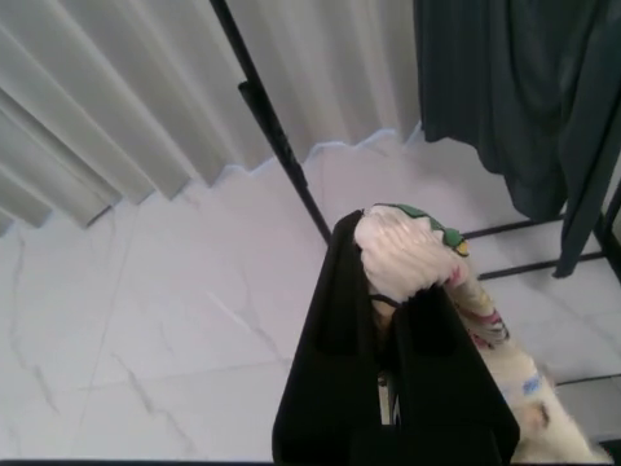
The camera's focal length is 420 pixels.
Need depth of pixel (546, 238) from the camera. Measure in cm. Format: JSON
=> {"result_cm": 114.3}
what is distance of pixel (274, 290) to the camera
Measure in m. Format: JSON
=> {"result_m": 1.324}
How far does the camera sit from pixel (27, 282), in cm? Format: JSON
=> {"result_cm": 167.2}
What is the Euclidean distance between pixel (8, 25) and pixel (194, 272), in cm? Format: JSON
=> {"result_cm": 85.5}
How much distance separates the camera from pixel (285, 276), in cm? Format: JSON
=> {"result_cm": 134.1}
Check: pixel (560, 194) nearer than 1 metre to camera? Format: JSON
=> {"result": true}
